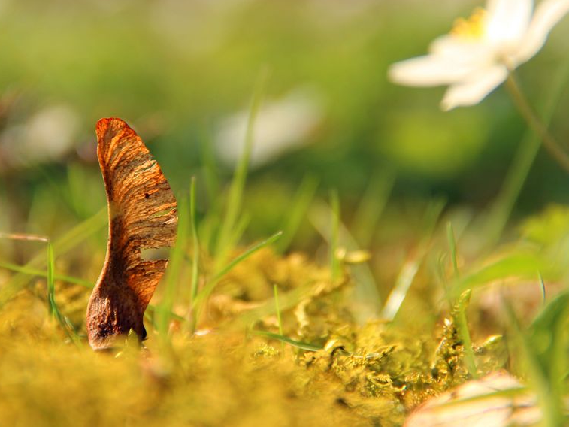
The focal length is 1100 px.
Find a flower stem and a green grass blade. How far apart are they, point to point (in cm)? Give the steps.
Flower stem: pixel (547, 137), depth ~ 19.7 cm
Green grass blade: pixel (238, 178), depth ~ 20.2 cm
Difference in the image plane ~ 5.6 cm
Depth difference = 20.2 - 19.7 = 0.5 cm
Distance = sqrt(difference in the image plane**2 + depth difference**2) = sqrt(5.6**2 + 0.5**2) = 5.6 cm
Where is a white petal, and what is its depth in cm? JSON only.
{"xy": [430, 71], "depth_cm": 21.9}
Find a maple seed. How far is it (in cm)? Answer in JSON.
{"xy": [129, 234], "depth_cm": 15.4}
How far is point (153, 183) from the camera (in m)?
0.15
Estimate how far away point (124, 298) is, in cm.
15.4
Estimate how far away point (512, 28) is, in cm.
21.9
